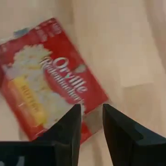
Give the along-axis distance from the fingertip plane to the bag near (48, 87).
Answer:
I'd say 7 centimeters.
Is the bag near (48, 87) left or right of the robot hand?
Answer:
The bag near (48, 87)? left.
